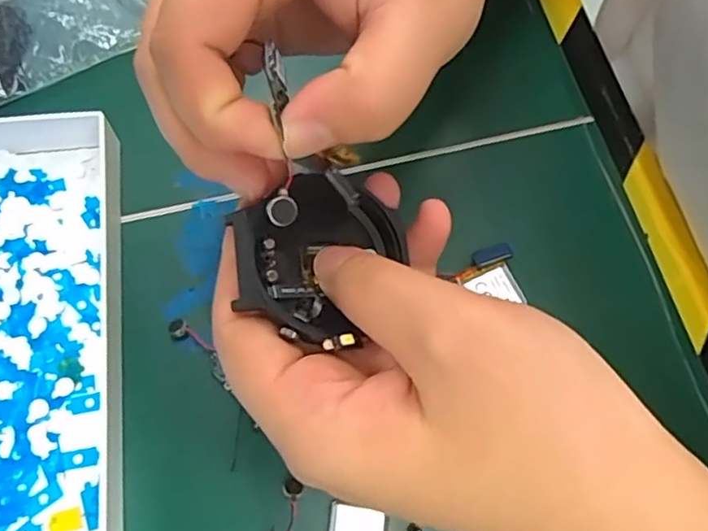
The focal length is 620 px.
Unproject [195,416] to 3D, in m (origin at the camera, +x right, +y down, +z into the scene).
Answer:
(-0.069, 0.065, 0.264)

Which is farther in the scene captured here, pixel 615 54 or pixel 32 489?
pixel 615 54

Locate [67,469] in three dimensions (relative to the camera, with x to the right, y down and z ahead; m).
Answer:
(-0.109, 0.078, 0.229)

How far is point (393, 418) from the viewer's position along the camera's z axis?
0.142 meters

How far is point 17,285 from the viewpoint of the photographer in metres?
0.245

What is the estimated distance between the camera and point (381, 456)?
14.0 centimetres

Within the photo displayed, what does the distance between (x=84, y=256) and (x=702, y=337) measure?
10.01 inches

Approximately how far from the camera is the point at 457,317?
13.9 cm

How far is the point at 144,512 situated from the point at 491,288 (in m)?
0.164

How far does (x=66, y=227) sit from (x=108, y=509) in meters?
0.116

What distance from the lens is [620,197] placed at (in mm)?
276

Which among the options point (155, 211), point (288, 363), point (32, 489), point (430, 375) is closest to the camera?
point (430, 375)

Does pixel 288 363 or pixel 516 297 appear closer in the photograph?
pixel 288 363

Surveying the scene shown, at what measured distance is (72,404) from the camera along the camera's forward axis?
23.6cm

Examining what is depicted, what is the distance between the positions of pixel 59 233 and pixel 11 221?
22mm

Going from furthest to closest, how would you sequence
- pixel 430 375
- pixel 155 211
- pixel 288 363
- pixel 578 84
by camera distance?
1. pixel 578 84
2. pixel 155 211
3. pixel 288 363
4. pixel 430 375

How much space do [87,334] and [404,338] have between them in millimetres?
158

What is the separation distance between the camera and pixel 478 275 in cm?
25.6

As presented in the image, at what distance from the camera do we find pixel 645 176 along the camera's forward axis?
27.7 cm

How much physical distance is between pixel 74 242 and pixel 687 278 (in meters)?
0.255

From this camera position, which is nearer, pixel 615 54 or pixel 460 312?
pixel 460 312

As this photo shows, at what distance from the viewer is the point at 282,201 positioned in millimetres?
161

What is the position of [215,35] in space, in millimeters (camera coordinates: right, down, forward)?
(-32, -54, 139)
